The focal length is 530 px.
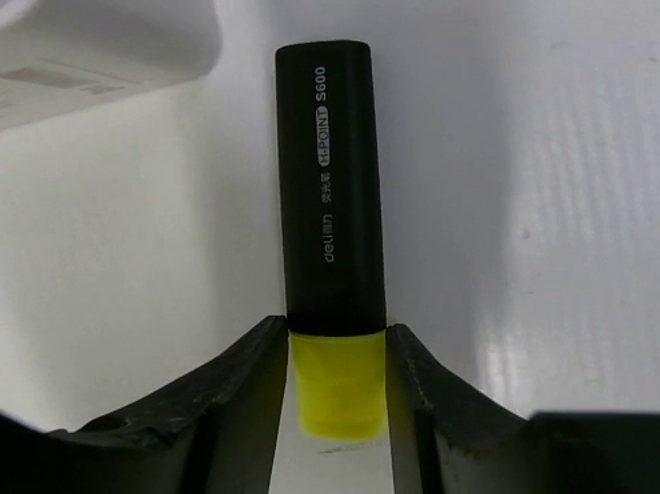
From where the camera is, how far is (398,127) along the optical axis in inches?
5.37

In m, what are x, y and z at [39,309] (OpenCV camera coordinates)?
(-0.090, 0.020, 0.166)

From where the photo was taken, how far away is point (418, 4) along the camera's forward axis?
0.130 m

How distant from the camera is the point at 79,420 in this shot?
172mm

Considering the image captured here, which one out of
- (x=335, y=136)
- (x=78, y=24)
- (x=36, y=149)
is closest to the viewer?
(x=78, y=24)

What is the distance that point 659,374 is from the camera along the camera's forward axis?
0.138 metres

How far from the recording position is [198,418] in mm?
76

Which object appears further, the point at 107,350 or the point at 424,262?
the point at 107,350

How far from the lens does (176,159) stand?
0.486 feet

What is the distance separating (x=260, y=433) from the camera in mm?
108

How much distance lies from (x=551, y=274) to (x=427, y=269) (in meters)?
0.033

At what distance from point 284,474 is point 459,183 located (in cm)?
10.5

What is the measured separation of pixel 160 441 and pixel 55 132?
0.398 feet

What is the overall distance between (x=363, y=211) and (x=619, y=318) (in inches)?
2.97

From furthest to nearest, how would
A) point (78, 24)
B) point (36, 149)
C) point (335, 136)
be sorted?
point (36, 149) > point (335, 136) > point (78, 24)

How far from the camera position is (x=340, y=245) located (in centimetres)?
13.4

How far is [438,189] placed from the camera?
0.138m

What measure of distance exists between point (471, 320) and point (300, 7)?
93 mm

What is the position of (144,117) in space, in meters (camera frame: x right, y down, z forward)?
(-0.051, -0.035, 0.147)

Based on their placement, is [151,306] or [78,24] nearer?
[78,24]

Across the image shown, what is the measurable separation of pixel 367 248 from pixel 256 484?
2.42 inches

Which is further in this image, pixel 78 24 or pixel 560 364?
pixel 560 364

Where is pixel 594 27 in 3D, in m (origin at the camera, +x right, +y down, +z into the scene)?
(0.063, -0.053, 0.124)
